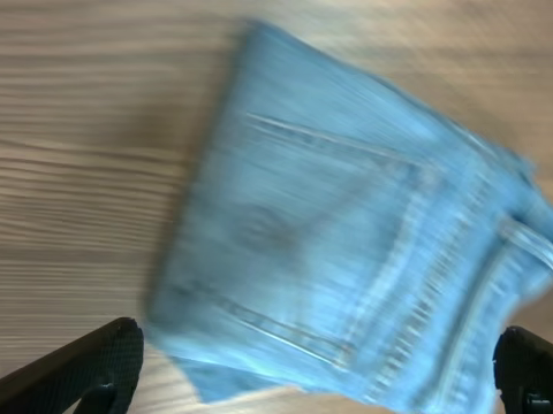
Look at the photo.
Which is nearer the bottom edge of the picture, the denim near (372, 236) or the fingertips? The fingertips.
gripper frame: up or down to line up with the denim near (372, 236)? down
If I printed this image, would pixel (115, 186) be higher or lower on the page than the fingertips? Higher.
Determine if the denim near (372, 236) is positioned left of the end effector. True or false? False.
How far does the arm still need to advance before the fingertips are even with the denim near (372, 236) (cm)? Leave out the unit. 13.7
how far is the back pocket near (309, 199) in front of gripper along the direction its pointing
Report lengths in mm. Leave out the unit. 135
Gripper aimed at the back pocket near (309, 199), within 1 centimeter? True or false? False.
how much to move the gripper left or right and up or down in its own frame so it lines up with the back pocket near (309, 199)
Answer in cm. 0.7 to the left; 2.3 down
